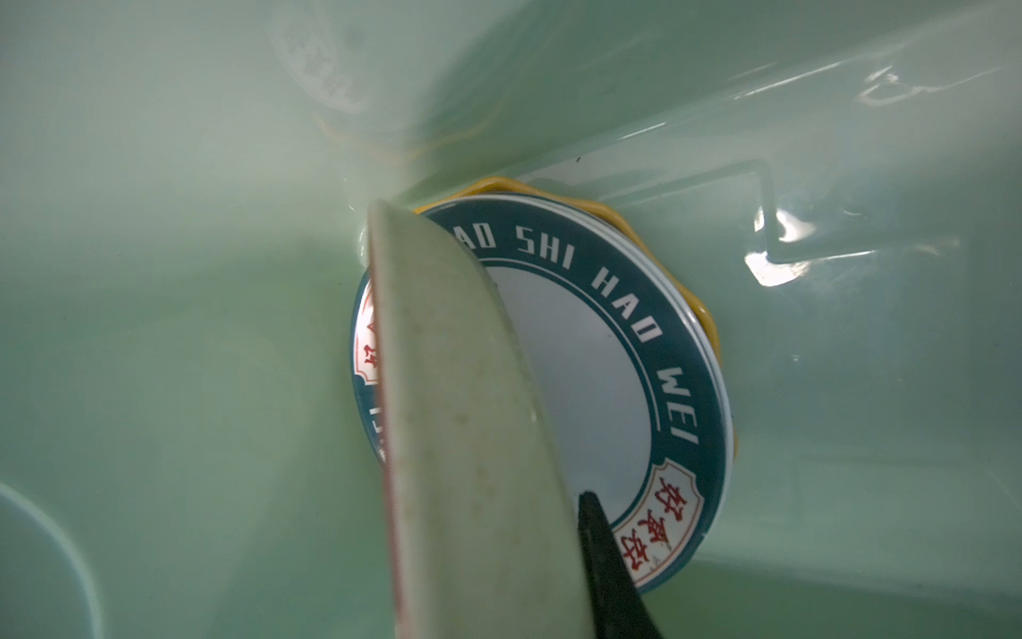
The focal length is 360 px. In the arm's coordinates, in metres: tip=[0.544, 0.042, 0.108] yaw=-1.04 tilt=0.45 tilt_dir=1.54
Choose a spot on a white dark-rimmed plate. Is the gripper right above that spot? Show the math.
White dark-rimmed plate: at (581, 360)
Going straight down, the gripper lands at: (583, 418)
Offset right in the picture ≈ -0.001 m
Offset up in the picture ≈ 0.024 m
Picture right, in the arm's axes = (cos(yaw), sin(yaw)) = (cos(-1.04), sin(-1.04)) = (0.506, -0.862)
Picture up, in the arm's axes = (-sin(yaw), cos(yaw)) = (0.862, 0.506)
Move = offset right · picture right + offset up · picture up = -0.001 · (0.506, -0.862) + 0.024 · (0.862, 0.506) = (0.020, 0.013) m
Target = tip + move = (0.544, 0.042) + (0.020, 0.013) = (0.564, 0.055) m
Distance to move = √(0.020² + 0.013²) = 0.024 m
Lined up (within 0.02 m)? 0.024 ≥ 0.02, so no
